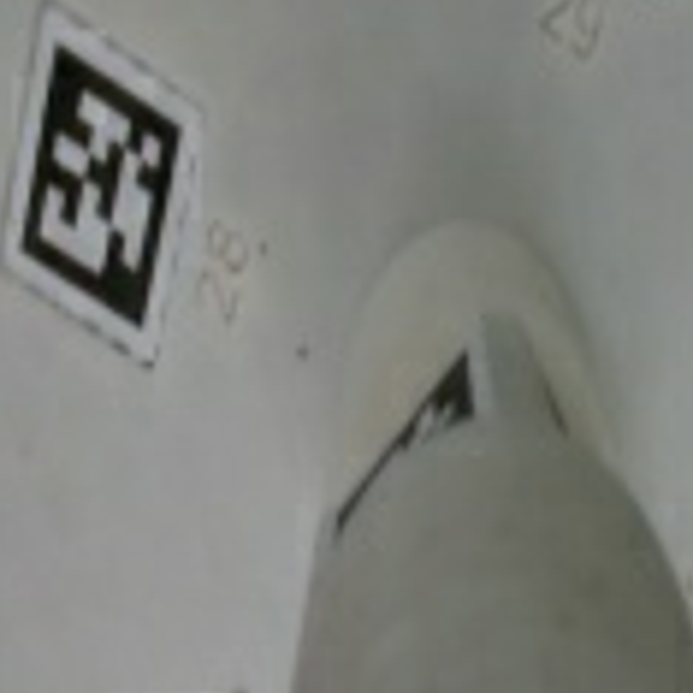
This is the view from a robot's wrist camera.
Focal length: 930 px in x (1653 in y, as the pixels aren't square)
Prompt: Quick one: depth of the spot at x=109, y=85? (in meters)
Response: Estimated at 0.153 m.

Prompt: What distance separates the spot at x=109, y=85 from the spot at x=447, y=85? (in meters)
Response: Around 0.053 m, point to point.

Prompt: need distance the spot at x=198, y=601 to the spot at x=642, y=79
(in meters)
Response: Best guess: 0.089 m.

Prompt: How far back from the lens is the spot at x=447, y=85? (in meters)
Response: Depth: 0.148 m.

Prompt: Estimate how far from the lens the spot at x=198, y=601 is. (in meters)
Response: The camera is 0.164 m from the spot at x=198, y=601.

